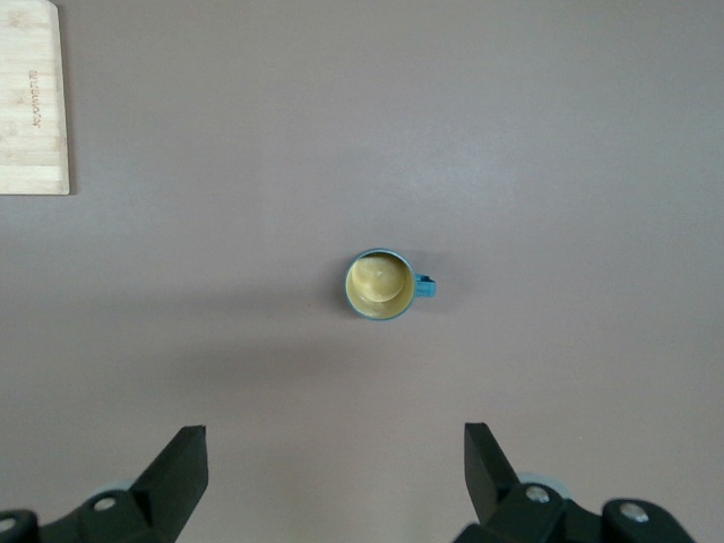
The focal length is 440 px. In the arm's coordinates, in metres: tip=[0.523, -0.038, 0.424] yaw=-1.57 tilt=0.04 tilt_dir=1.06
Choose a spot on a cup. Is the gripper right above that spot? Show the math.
Cup: at (382, 285)
Where the gripper would land: (364, 286)
Error right in the picture ≈ 0.025 m
Error up in the picture ≈ 0.002 m
Picture right, in the arm's axes = (cos(yaw), sin(yaw)) = (cos(-1.57), sin(-1.57)) = (0.001, -1.000)
Picture up, in the arm's axes = (-sin(yaw), cos(yaw)) = (1.000, 0.001)
Move = error right · picture right + error up · picture up = 0.025 · (0.001, -1.000) + 0.002 · (1.000, 0.001) = (0.002, -0.025) m
New position = tip + move = (0.523, -0.038) + (0.002, -0.025) = (0.525, -0.063) m
Length of the move = √(0.002² + (-0.025)²) = 0.025 m
Lined up (within 0.02 m)? 0.025 ≥ 0.02, so no
